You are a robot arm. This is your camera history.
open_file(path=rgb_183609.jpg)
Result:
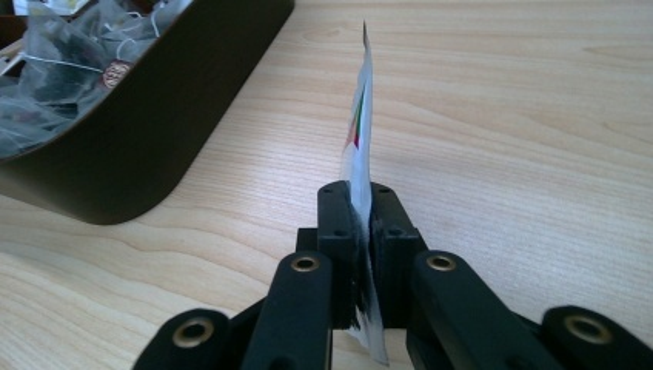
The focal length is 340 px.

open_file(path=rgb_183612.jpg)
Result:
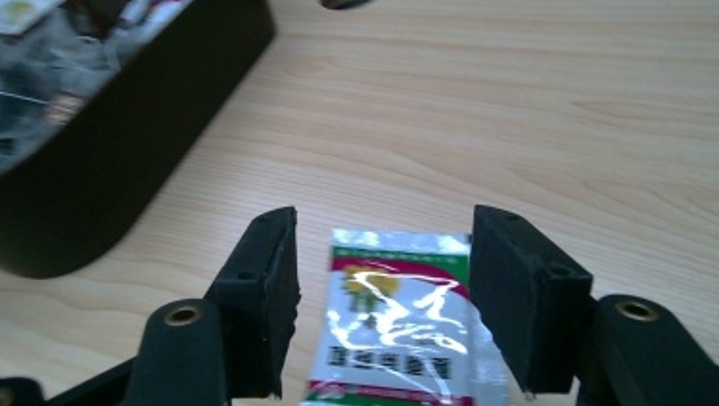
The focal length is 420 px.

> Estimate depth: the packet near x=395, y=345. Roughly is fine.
16 centimeters
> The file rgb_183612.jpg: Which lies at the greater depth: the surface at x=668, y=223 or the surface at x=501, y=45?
The surface at x=501, y=45
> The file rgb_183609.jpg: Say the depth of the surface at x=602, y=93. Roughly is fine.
17 centimeters
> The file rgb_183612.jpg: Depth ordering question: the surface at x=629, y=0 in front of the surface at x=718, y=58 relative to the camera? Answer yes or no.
No
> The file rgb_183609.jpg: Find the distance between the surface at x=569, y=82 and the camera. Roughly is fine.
18 centimeters
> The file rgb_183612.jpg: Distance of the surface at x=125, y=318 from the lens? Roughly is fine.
18 centimeters
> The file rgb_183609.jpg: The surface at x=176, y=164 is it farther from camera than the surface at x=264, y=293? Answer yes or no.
Yes
